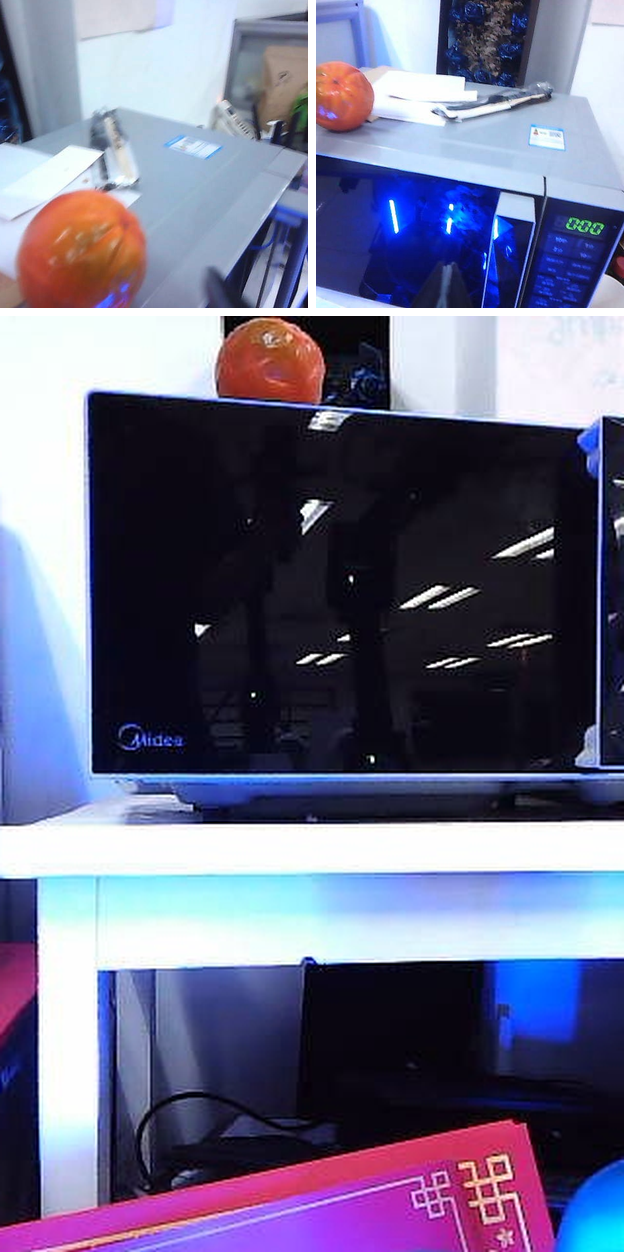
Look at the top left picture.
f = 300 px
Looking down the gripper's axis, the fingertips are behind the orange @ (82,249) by 4 cm.
